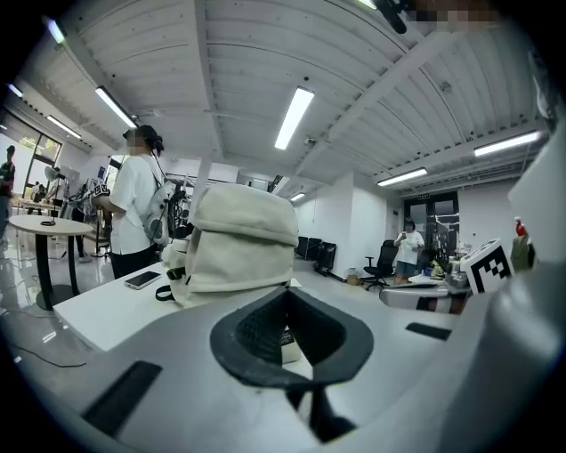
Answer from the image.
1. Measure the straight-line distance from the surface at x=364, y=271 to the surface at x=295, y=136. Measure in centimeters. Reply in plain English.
The 3D distance between the surface at x=364, y=271 and the surface at x=295, y=136 comes to 355.5 cm.
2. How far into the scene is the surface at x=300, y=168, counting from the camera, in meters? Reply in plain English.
The surface at x=300, y=168 appears at a camera distance of 3.267 m.
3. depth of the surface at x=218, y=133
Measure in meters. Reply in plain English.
The surface at x=218, y=133 has a depth from the camera of 2.149 m.
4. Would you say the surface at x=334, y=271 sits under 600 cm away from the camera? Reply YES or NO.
YES
